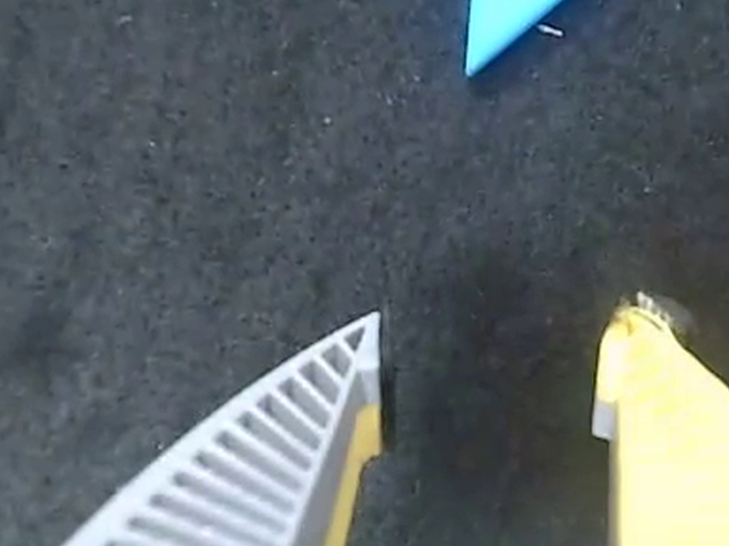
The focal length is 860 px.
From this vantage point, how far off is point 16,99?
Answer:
150 mm
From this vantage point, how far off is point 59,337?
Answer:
153 mm
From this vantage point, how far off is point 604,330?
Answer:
142 mm
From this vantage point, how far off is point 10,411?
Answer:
155 mm
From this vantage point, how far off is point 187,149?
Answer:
148 mm
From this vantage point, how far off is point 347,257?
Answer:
146 mm
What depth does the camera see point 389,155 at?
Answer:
144 mm
